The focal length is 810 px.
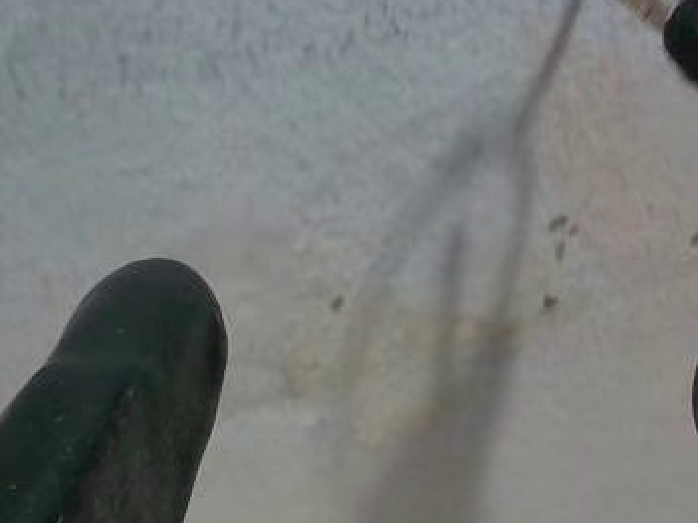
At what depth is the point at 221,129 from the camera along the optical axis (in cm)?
19.0

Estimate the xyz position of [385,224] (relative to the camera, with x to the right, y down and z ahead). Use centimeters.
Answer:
(1.0, -0.9, 21.3)

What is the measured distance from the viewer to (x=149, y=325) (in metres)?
0.086

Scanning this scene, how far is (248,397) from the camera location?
0.739 ft

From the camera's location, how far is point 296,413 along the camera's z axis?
23.2 cm

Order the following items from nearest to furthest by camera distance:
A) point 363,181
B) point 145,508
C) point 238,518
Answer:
point 145,508 → point 363,181 → point 238,518

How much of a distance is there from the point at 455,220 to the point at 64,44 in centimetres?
10.4

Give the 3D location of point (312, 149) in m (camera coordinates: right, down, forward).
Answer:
(-0.009, -0.027, 0.198)

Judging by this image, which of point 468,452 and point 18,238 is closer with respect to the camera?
point 18,238

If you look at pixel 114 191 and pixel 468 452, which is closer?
pixel 114 191

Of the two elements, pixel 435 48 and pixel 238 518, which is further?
pixel 238 518

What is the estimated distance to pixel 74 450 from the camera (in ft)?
0.215

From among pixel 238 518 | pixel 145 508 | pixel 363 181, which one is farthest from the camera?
pixel 238 518

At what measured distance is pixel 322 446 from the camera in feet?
0.790

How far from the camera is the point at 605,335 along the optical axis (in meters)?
0.252

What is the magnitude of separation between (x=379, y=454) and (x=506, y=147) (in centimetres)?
10.2

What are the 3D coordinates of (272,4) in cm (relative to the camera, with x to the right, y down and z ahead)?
(-1.6, -5.6, 18.0)

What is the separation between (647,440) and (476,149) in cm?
13.8

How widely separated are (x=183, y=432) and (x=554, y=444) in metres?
0.206

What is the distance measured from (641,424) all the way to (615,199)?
3.63 inches

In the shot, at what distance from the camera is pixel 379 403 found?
0.240m

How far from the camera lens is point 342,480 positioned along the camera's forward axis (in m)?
0.249
